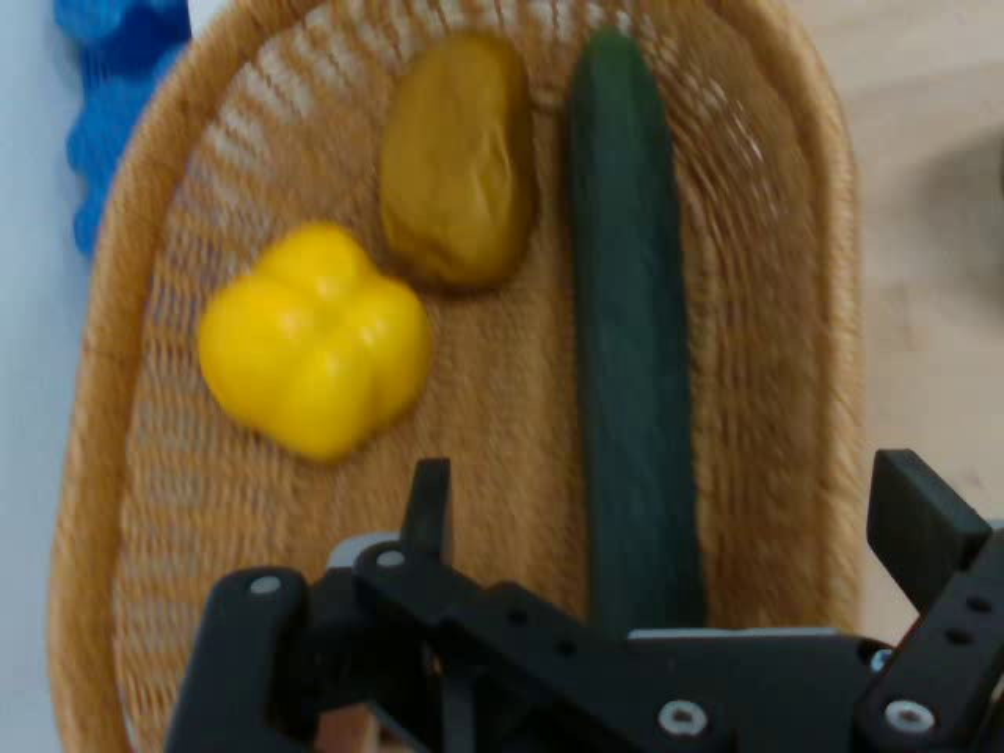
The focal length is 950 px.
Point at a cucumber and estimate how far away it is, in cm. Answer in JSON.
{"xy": [631, 361], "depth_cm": 30.4}
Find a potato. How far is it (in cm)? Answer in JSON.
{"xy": [457, 162], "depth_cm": 33.7}
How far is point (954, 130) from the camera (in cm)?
33.6
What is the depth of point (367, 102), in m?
0.396
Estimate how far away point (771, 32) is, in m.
0.295
